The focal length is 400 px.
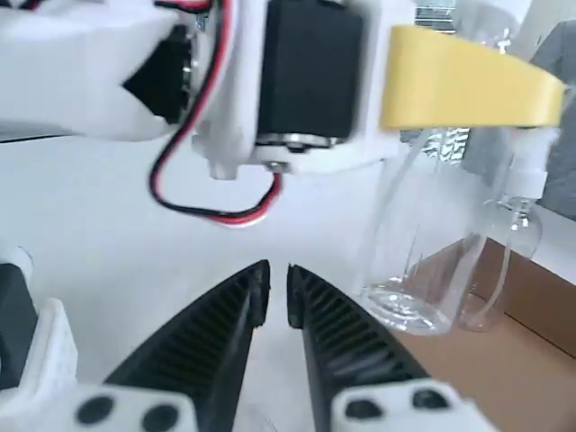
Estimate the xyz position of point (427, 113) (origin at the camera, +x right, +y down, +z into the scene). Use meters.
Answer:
(0.032, -0.025, 0.100)

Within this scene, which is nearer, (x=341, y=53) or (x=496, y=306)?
(x=341, y=53)

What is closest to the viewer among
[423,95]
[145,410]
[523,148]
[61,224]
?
[145,410]

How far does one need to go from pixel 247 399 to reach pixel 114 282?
136 mm

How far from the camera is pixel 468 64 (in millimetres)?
101

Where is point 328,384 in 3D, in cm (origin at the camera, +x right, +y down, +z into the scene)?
(0.7, 3.4, 8.3)

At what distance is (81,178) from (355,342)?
0.40 m

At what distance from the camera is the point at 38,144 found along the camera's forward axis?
472 millimetres

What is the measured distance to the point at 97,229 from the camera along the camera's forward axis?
0.35m

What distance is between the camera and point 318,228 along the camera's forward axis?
0.38 meters

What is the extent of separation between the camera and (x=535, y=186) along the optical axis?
25.7 centimetres

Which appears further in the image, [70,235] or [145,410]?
[70,235]

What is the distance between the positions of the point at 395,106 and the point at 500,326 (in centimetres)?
27.9

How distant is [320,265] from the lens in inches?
13.25

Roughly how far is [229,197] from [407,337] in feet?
0.70

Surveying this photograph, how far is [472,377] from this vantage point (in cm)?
27.4

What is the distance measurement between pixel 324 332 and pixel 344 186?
360 millimetres

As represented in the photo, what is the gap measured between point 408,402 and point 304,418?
0.18 meters

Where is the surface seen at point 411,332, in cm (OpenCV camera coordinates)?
(8.5, 8.5, 29.9)

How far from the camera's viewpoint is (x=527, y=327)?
0.31 meters

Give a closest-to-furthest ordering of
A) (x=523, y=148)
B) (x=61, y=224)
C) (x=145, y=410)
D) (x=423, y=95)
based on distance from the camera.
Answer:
(x=145, y=410), (x=423, y=95), (x=523, y=148), (x=61, y=224)

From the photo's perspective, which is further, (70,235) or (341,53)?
(70,235)

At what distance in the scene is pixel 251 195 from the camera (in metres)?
0.42
